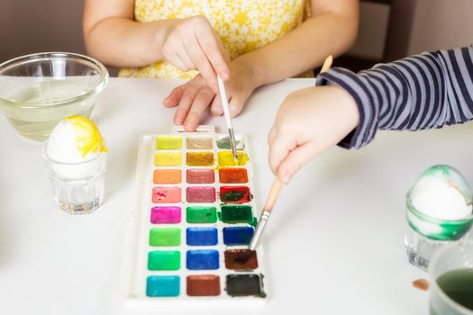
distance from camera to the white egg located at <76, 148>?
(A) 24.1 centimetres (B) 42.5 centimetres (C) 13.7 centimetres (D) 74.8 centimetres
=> (D)
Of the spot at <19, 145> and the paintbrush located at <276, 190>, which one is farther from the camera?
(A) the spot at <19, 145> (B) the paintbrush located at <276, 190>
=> (A)
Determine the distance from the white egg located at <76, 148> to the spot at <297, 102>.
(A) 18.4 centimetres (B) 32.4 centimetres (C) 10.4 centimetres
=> (A)
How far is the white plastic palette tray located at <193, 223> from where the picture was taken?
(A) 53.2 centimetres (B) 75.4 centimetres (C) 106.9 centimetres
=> (B)
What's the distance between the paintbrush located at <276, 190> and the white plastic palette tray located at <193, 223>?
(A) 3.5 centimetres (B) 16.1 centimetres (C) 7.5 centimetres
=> (C)
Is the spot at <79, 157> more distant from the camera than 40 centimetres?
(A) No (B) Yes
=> (B)
